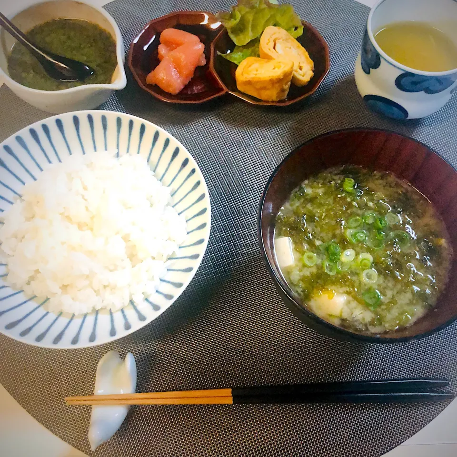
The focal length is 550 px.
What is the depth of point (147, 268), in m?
0.322
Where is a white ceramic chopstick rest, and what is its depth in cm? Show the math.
Pixel: (111, 384)
Edge pixels: (94, 450), (127, 352)
Size in pixels = sqrt((127 - 94)^2 + (450 - 352)^2) = 103 px
Real size ≈ 5.8 cm
Depth = focal length * real size / size in pixels = 550 * 5.8 / 103 = 31.0 cm
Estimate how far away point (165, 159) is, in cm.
34.6
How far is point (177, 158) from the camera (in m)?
0.340
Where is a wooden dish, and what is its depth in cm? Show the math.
Pixel: (295, 91)
Edge pixels: (211, 68), (329, 64)
Size in pixels = sqrt((329 - 211)^2 + (68 - 64)^2) = 118 px
Real size ≈ 8.4 cm
Depth = focal length * real size / size in pixels = 550 * 8.4 / 118 = 39.2 cm
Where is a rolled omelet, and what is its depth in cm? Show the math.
Pixel: (287, 52)
Edge pixels: (263, 30), (312, 77)
Size in pixels = sqrt((312 - 263)^2 + (77 - 30)^2) = 68 px
Real size ≈ 4.6 cm
Depth = focal length * real size / size in pixels = 550 * 4.6 / 68 = 37.2 cm
